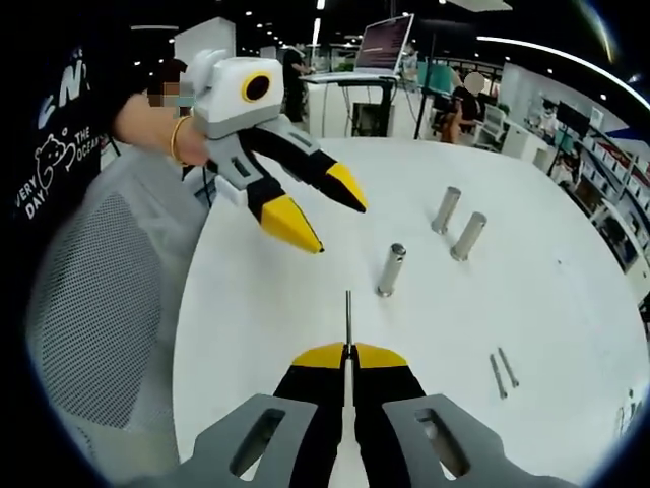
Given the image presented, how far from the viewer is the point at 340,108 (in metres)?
1.74

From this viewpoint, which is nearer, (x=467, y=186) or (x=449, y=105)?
(x=467, y=186)

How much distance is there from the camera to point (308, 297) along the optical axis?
0.669 feet

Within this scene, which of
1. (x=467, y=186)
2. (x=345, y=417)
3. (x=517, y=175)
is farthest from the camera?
(x=517, y=175)

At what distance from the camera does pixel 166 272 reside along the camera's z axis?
207 mm

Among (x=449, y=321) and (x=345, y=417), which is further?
(x=449, y=321)

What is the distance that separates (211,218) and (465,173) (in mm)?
522

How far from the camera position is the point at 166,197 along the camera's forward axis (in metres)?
0.22

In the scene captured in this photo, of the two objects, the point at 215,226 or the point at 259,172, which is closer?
the point at 259,172

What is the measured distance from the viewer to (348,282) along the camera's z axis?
218mm

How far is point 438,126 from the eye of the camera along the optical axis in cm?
197.0

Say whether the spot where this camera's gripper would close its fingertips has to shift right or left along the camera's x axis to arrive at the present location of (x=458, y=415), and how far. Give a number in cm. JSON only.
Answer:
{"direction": "right", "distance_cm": 3.3}

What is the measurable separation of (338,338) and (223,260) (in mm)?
159

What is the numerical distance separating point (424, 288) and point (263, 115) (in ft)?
0.76

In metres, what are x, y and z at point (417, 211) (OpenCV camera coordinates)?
(0.118, -0.054, 0.302)

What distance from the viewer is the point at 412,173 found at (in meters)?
0.39

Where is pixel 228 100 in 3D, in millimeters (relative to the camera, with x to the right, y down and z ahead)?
(-82, -111, 117)

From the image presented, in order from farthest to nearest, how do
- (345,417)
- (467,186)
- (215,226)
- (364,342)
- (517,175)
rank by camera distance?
1. (517,175)
2. (467,186)
3. (215,226)
4. (364,342)
5. (345,417)

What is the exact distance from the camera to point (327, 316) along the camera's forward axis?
0.628ft

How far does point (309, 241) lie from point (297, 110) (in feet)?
12.15

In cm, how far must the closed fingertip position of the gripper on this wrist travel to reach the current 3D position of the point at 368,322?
6.7

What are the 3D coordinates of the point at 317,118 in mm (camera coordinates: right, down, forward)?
(-209, -1279, 1840)

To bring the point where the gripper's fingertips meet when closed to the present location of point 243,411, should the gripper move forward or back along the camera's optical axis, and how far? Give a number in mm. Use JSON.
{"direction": "back", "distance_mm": 80}

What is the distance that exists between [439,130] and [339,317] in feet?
8.38

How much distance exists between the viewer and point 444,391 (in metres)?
0.14

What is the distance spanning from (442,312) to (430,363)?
0.06 m

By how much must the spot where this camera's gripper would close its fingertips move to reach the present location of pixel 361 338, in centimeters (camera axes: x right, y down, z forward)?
(1.6, 1.6, 5.1)
